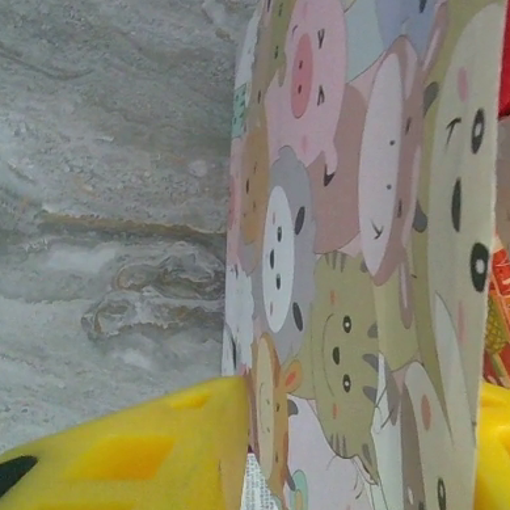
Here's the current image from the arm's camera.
Operator: How far must the jaws travel forward to reach the level of the cartoon-printed paper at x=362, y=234?
Robot: 23 millimeters.
Operator: how do i move the hand so it points straight at the cartoon-printed paper, left/right and up/down
Robot: Right 6 millimeters, up 22 millimeters.
